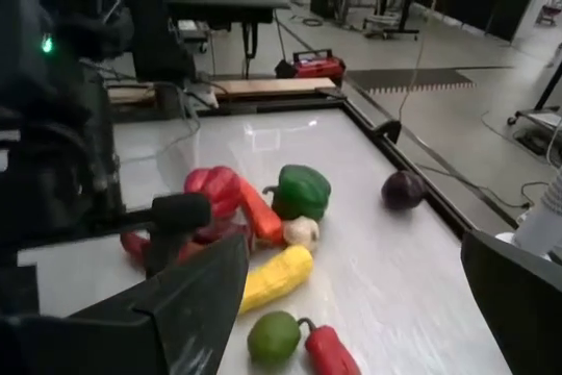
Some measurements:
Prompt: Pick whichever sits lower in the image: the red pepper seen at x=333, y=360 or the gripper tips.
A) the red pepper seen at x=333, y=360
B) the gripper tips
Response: A

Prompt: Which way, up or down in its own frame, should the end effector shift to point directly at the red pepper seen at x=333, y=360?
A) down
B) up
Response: A

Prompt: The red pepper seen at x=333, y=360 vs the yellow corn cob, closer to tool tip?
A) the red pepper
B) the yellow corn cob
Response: A

